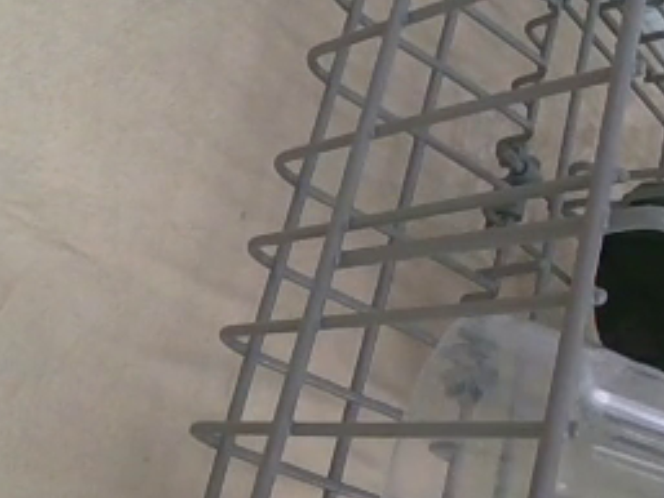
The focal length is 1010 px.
**Question:** Tell me the distance between the camera and the spot at 507,218. In m, please.
**Answer:** 0.404

**Question:** Please tell me the depth of the spot at 68,272 as seen from the camera. In m, please.
**Answer:** 0.304

**Question:** Quick one: depth of the spot at 3,279, in m?
**Answer:** 0.290

**Question:** is the spot at 257,150 closer than 0.18 m to the camera
**Answer:** no

**Question:** Where along the depth axis is the spot at 169,101, counting from the camera, in m?
**Answer:** 0.339

**Question:** please estimate depth for the spot at 277,450
In m, please.
**Answer:** 0.248

**Question:** Estimate depth: the spot at 319,290. In m, please.
**Answer:** 0.265

**Question:** Find the distance between the spot at 507,218 and the spot at 169,101. In m, please.
**Answer:** 0.144

